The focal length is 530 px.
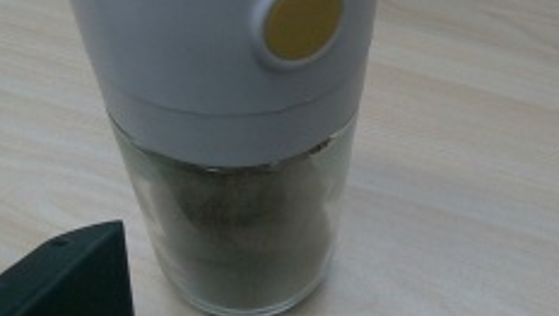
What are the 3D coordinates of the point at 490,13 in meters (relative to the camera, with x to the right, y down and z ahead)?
(0.111, -0.076, 0.271)

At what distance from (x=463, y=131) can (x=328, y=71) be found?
14.2 cm

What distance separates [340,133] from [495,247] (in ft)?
0.33

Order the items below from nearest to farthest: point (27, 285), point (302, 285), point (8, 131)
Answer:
point (27, 285), point (302, 285), point (8, 131)

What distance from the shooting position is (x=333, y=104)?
93 millimetres

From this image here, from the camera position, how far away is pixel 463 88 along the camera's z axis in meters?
0.23

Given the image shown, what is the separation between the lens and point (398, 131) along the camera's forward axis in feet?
0.69

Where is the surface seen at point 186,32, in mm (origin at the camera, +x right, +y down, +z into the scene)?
(-13, -17, 76)

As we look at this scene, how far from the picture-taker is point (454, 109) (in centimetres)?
21.9

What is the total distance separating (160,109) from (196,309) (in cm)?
8.6

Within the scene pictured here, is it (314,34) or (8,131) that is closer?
(314,34)

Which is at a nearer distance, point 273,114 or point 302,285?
point 273,114

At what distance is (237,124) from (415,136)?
134 millimetres

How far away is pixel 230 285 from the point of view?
0.436 feet

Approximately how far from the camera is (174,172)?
0.10m

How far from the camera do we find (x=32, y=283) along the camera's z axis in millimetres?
70

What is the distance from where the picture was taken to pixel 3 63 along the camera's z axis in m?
0.24

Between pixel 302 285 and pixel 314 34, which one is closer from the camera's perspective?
pixel 314 34

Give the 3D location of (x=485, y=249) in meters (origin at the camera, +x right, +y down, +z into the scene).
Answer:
(0.070, 0.031, 0.171)

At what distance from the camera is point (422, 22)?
0.26 metres

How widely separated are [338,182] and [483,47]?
0.546ft

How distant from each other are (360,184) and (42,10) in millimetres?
177

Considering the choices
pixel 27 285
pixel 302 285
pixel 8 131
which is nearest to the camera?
pixel 27 285
